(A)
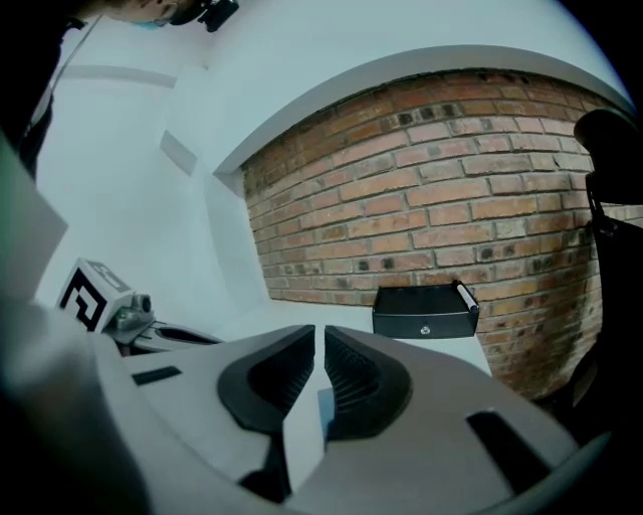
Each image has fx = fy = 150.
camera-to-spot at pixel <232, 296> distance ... 61.3 cm.
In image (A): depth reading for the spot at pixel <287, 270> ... 64.7 cm.
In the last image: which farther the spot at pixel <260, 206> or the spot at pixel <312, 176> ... The spot at pixel <260, 206>.
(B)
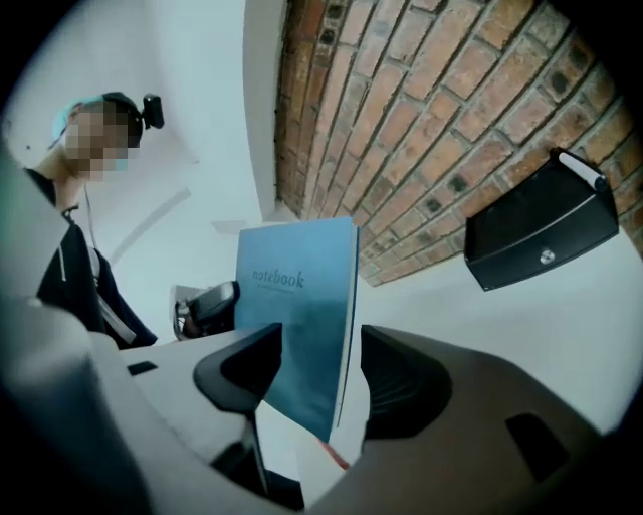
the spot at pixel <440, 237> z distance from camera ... 33.6 cm.
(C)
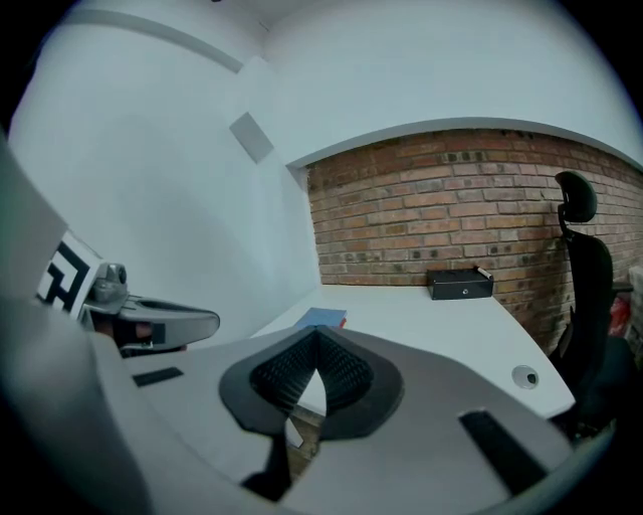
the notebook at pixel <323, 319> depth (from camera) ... 48.9 cm.
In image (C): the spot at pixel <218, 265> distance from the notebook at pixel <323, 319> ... 45.3 cm.
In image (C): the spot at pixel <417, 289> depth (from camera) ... 59.9 cm.
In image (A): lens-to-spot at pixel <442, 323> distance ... 25.9 cm.
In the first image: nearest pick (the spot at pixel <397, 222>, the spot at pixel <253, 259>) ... The spot at pixel <397, 222>.
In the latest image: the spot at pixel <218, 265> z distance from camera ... 54.1 cm.
